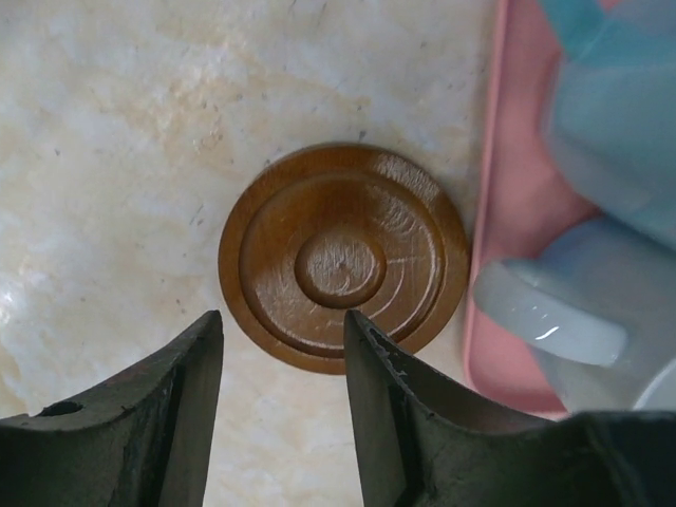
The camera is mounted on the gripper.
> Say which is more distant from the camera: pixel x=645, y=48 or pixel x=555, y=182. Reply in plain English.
Pixel x=555, y=182.
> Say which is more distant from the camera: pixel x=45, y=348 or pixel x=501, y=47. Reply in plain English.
Pixel x=45, y=348.
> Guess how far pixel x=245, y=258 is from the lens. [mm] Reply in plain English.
Estimated at 203 millimeters.
